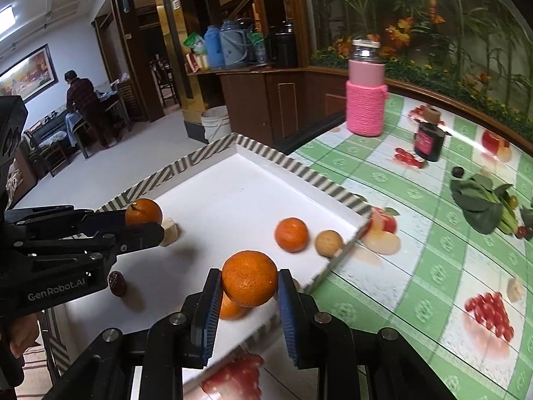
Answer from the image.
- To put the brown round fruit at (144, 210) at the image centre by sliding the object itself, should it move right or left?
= right
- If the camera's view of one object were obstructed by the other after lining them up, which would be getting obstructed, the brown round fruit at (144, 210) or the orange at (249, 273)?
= the brown round fruit
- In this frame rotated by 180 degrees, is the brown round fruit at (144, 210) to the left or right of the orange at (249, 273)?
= right
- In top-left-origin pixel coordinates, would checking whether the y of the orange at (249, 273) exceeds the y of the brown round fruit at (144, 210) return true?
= yes
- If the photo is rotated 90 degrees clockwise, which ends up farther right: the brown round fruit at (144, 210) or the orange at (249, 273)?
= the brown round fruit
